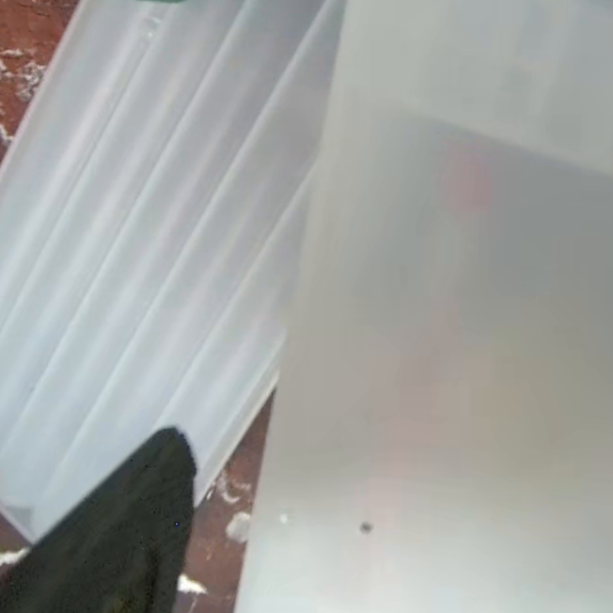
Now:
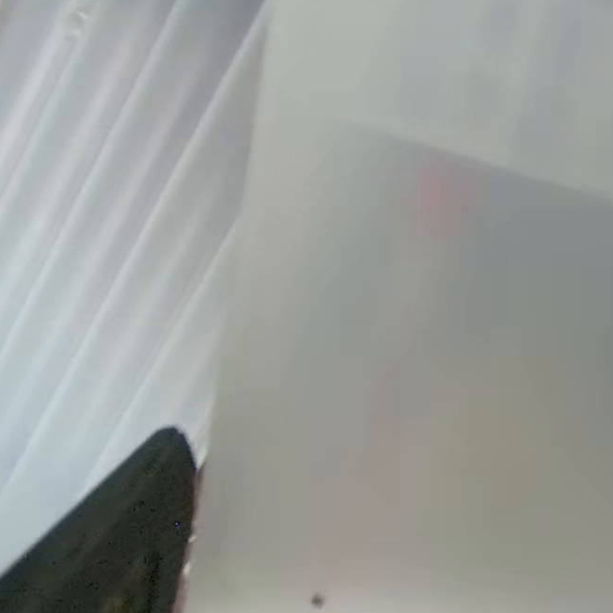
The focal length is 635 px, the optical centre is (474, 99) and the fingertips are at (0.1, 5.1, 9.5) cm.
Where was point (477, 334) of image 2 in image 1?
[510, 295]
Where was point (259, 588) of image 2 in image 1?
[319, 516]
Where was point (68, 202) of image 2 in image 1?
[139, 184]
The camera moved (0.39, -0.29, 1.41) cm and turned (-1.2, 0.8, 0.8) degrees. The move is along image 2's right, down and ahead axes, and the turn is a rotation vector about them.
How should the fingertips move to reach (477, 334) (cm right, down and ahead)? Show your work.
Same point in image 1: (510, 295)
Lens distortion: small
Corrected for the turn = (510, 295) rotated by (1.2, -0.8, -0.8) degrees = (504, 280)
Parallax in y = 280 − 334 = -54 px
Pixels from centre = 280 − 99 = 181 px
Depth = (focal length × move down − pixels from centre × move ahead) ÷ parallax = (635 × (-0.29) − 181 × 1.41) ÷ (-54) = (-184.15 − 255.21) ÷ (-54) = -439.36 ÷ (-54) = 8.1 cm
Right of the camera ≈ 0.0 cm
Down from the camera ≈ 2.8 cm
Offset = (right, down, depth) − fingertips = (0.0, 2.8, 8.1) − (0.1, 5.1, 9.5) = (-0.1, -2.3, -1.4) cm
Would closing now pinch that exact spot? no
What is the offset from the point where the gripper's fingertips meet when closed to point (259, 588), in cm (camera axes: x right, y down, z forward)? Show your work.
Same point in image 1: (319, 516)
Lens distortion: small
Corrected for the turn = (319, 516) rotated by (1.2, -0.8, -0.8) degrees = (317, 501)
Parallax in y = 501 − 588 = -87 px
Pixels from centre = 501 − 99 = 402 px
Depth = (focal length × move down − pixels from centre × move ahead) ÷ parallax = (635 × (-0.29) − 402 × 1.41) ÷ (-87) = (-184.15 − 566.82) ÷ (-87) = -750.97 ÷ (-87) = 8.6 cm
Right of the camera ≈ -2.9 cm
Down from the camera ≈ 6.2 cm
Offset = (right, down, depth) − fingertips = (-2.9, 6.2, 8.6) − (0.1, 5.1, 9.5) = (-3.0, 1.1, -0.9) cm
Would closing now pinch that exact spot? maybe
